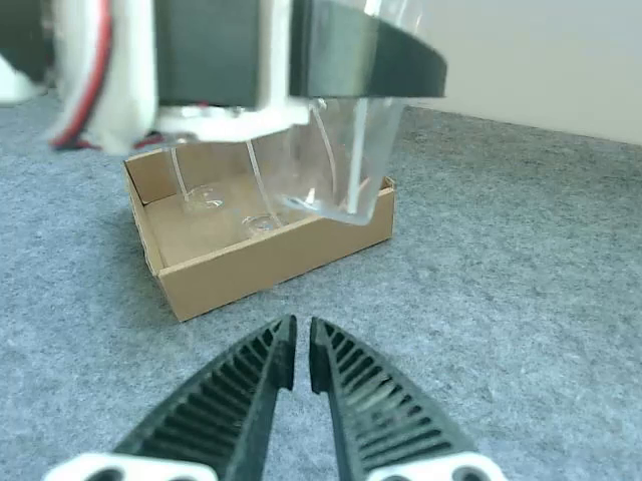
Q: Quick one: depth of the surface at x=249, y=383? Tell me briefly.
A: Close to 9.9 cm.
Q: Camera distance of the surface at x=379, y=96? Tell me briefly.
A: Around 11.7 cm.
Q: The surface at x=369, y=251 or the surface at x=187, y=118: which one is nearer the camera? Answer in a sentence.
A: The closer one is the surface at x=187, y=118.
